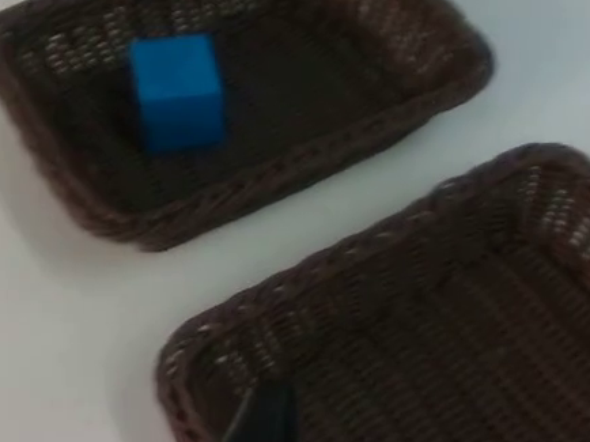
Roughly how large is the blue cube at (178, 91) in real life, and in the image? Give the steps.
True span: about 6.8 cm
Edges: (171, 38), (186, 147)
Apparent span = sqrt((186 - 171)^2 + (147 - 38)^2) = 110 px
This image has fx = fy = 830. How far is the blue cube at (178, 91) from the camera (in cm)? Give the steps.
Distance = focal length * true span / apparent span = 830 * 6.8 / 110 = 51.3 cm
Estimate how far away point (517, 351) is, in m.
0.484
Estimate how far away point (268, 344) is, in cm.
44.7
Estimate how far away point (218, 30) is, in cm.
60.0
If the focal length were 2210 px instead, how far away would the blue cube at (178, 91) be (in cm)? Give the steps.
Distance = focal length * true span / apparent span = 2210 * 6.8 / 110 = 136.6 cm
